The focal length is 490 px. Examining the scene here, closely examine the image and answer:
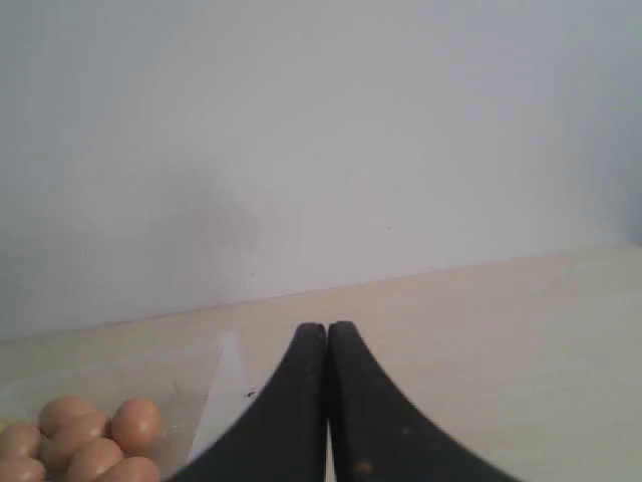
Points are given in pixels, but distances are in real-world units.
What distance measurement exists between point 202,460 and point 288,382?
0.95 inches

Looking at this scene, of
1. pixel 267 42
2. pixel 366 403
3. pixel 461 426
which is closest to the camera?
pixel 366 403

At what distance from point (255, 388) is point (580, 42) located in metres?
0.566

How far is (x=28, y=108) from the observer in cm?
63.3

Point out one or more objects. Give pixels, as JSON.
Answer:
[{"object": "clear box wall", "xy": [216, 397]}]

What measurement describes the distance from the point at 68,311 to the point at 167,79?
1.222ft

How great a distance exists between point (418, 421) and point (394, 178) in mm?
611

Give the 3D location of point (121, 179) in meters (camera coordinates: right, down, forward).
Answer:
(-0.264, -0.057, 0.666)

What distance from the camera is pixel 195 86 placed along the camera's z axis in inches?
24.68

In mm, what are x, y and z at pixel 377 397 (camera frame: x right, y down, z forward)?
(10, 29, 82)

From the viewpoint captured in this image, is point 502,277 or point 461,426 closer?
point 461,426

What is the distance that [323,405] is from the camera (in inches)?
3.74

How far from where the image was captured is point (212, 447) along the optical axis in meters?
0.070

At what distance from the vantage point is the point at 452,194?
0.682 meters

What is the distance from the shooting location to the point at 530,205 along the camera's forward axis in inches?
27.15

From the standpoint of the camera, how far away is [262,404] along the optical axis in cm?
8.1

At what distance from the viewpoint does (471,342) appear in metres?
0.540
